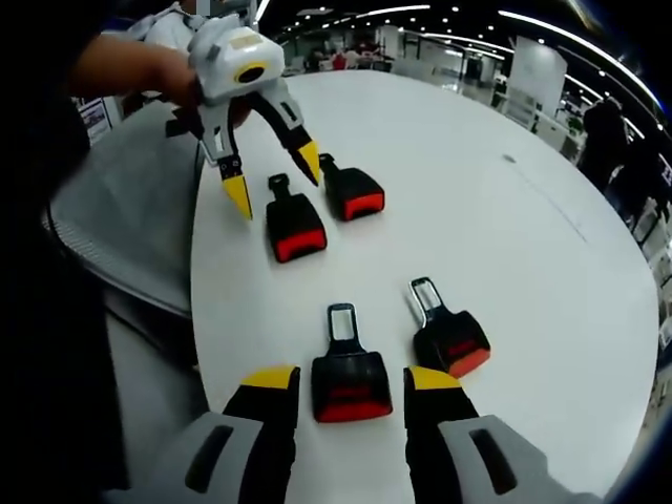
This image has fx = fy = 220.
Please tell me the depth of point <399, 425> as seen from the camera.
~12.7 centimetres

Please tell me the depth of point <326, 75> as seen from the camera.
~108.2 centimetres

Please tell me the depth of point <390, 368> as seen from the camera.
~15.5 centimetres

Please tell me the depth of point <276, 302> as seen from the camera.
~18.9 centimetres

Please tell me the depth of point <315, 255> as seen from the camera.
~21.8 centimetres

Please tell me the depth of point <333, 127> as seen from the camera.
~41.8 centimetres

